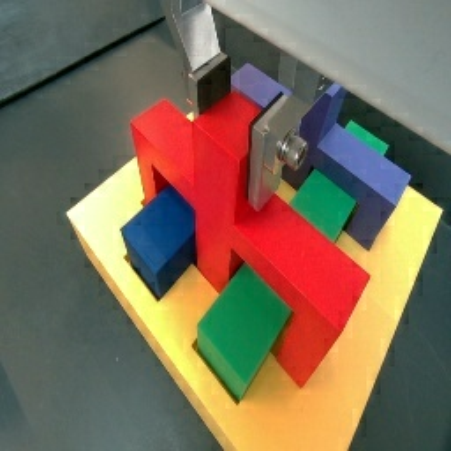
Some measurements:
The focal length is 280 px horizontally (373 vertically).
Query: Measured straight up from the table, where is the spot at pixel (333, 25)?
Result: Its height is 20.3 cm.
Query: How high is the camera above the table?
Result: The camera is at 23.3 cm.
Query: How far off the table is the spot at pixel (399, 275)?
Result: Its height is 5.4 cm.
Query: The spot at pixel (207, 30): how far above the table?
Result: It's 17.0 cm up.
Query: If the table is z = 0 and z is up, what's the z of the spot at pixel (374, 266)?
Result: It's 5.3 cm up.
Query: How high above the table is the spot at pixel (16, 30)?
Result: It's 4.2 cm up.
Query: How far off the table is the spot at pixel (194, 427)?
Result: Its height is 0.0 cm.
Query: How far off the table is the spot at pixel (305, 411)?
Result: Its height is 5.4 cm.
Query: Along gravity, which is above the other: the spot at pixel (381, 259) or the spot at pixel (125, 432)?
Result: It's the spot at pixel (381, 259).
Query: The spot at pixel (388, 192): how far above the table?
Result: Its height is 9.5 cm.
